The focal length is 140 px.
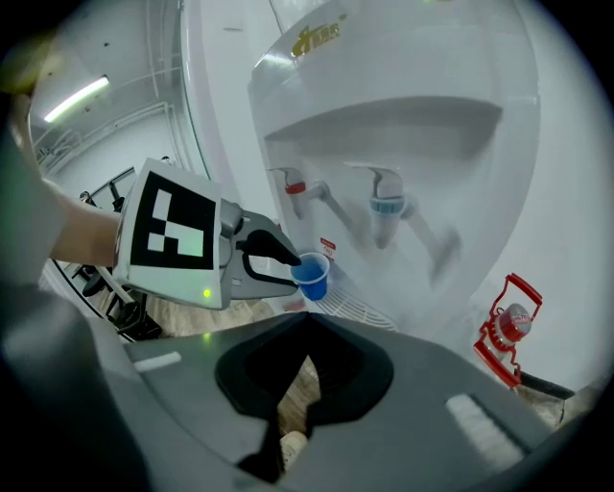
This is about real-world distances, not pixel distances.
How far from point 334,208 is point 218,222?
14.9 centimetres

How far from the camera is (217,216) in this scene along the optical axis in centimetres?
9.4

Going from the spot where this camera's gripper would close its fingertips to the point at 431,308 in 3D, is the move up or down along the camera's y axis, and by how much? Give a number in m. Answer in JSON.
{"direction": "down", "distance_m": 0.028}

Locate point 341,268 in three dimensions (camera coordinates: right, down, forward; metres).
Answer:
(0.057, 0.046, 0.258)

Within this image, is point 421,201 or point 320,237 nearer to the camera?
point 421,201

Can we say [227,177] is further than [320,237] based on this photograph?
Yes

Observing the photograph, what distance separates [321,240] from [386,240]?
0.154m

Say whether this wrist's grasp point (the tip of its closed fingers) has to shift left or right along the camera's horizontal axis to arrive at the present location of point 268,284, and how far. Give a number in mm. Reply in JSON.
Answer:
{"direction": "left", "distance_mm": 40}

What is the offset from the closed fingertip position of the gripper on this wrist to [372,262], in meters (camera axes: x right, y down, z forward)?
(0.097, -0.026, 0.089)

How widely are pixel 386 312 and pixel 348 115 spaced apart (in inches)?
10.83

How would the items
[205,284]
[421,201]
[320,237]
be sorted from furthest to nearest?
[320,237] > [421,201] > [205,284]

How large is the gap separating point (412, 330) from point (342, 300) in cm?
13.5

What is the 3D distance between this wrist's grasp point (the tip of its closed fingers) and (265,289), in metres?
0.063

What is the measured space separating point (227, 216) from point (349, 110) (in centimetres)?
12.7

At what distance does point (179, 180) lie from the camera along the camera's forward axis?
0.071 metres

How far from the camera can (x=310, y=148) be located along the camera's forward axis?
168mm

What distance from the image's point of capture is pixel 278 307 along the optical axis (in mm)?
564

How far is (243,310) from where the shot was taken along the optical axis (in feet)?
2.624

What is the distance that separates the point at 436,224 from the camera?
10.5 centimetres

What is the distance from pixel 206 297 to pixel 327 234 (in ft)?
0.639

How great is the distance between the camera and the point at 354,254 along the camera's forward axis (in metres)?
0.215

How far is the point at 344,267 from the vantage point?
248 millimetres

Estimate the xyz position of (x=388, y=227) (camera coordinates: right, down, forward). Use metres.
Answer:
(0.059, -0.012, 0.101)

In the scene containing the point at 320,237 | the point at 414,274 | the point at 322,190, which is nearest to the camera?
the point at 414,274

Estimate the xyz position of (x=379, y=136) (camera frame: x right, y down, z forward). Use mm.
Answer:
(61, -93, 103)

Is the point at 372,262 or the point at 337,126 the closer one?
the point at 337,126

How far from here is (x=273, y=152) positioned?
189 mm
